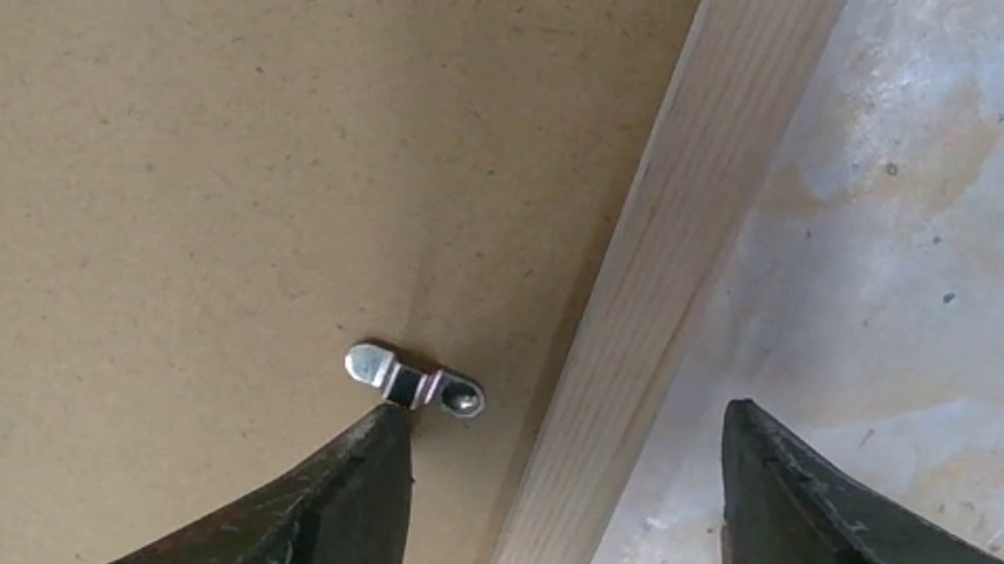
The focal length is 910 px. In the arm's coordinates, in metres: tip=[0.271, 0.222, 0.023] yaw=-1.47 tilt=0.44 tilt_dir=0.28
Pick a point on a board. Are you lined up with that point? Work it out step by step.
Board: at (118, 57)
Going straight down, the gripper lands at: (565, 417)
Error right in the image ≈ -0.062 m
Error up in the image ≈ 0.057 m
Image right, in the arm's axes = (cos(yaw), sin(yaw)) = (cos(-1.47), sin(-1.47)) = (0.101, -0.995)
Image up, in the arm's axes = (-sin(yaw), cos(yaw)) = (0.995, 0.101)
Move = error right × image right + error up × image up = -0.062 × (0.101, -0.995) + 0.057 × (0.995, 0.101) = (0.050, 0.067) m
New position = tip + move = (0.271, 0.222) + (0.050, 0.067) = (0.321, 0.289) m
Distance to move = √(0.050² + 0.067²) = 0.084 m
Lined up (within 0.02 m)? 0.084 ≥ 0.02, so no
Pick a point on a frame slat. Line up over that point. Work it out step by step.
Frame slat: at (710, 139)
Going straight down, the gripper lands at: (565, 417)
Error right in the image ≈ 0.020 m
Error up in the image ≈ 0.048 m
Image right, in the arm's axes = (cos(yaw), sin(yaw)) = (cos(-1.47), sin(-1.47)) = (0.101, -0.995)
Image up, in the arm's axes = (-sin(yaw), cos(yaw)) = (0.995, 0.101)
Move = error right × image right + error up × image up = 0.020 × (0.101, -0.995) + 0.048 × (0.995, 0.101) = (0.050, -0.015) m
New position = tip + move = (0.271, 0.222) + (0.050, -0.015) = (0.321, 0.207) m
Distance to move = √(0.050² + (-0.015)²) = 0.052 m
Lined up before the move (within 0.02 m)? 0.052 ≥ 0.02, so no
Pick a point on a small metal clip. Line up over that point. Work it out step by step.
Small metal clip: at (415, 381)
Going straight down, the gripper lands at: (565, 417)
Error right in the image ≈ -0.025 m
Error up in the image ≈ 0.006 m
Image right, in the arm's axes = (cos(yaw), sin(yaw)) = (cos(-1.47), sin(-1.47)) = (0.101, -0.995)
Image up, in the arm's axes = (-sin(yaw), cos(yaw)) = (0.995, 0.101)
Move = error right × image right + error up × image up = -0.025 × (0.101, -0.995) + 0.006 × (0.995, 0.101) = (0.003, 0.025) m
New position = tip + move = (0.271, 0.222) + (0.003, 0.025) = (0.274, 0.247) m
Distance to move = √(0.003² + 0.025²) = 0.025 m
Lined up before the move (within 0.02 m)? 0.025 ≥ 0.02, so no
